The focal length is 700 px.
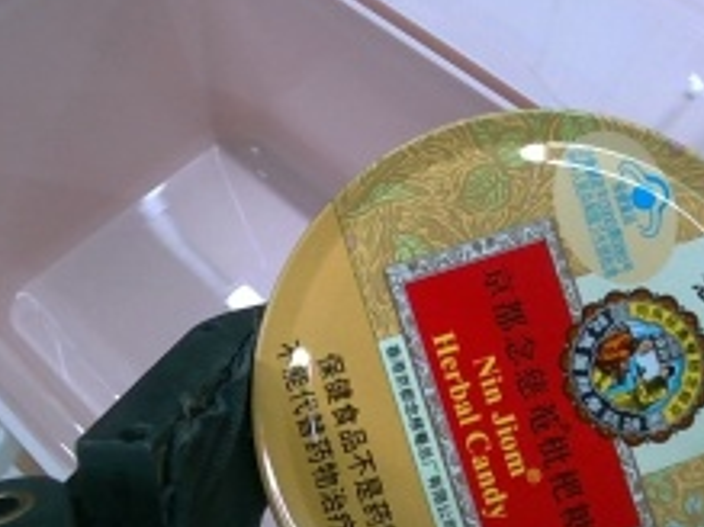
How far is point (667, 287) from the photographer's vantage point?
75 mm

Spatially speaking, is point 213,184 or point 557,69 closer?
point 557,69

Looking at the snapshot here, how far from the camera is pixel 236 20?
0.307m

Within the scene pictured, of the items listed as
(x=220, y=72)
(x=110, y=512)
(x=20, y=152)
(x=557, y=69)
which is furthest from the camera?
(x=220, y=72)

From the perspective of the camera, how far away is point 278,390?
0.263 feet

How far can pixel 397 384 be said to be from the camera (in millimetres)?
78

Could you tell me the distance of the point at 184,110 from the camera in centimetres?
34.5

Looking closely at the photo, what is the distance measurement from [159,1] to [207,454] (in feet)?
0.875

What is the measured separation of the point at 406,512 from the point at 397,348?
18mm

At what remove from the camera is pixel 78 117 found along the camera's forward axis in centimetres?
31.0

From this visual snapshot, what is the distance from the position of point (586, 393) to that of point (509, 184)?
0.083 ft

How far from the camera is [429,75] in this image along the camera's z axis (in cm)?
23.3

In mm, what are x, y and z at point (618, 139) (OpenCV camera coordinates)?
(31, -15, 79)

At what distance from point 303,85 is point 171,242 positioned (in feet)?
0.324

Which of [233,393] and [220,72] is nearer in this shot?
[233,393]

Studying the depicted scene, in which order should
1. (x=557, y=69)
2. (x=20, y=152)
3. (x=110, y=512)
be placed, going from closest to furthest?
(x=110, y=512), (x=557, y=69), (x=20, y=152)

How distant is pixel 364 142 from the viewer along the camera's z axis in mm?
298

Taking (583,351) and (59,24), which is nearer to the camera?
(583,351)

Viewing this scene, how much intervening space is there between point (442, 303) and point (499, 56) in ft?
0.728

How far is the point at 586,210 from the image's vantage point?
0.078 m

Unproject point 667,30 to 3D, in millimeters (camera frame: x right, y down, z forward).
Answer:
(130, -97, 277)

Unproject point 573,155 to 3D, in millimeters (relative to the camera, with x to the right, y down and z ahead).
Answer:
(26, -13, 79)

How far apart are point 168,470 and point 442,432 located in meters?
0.028
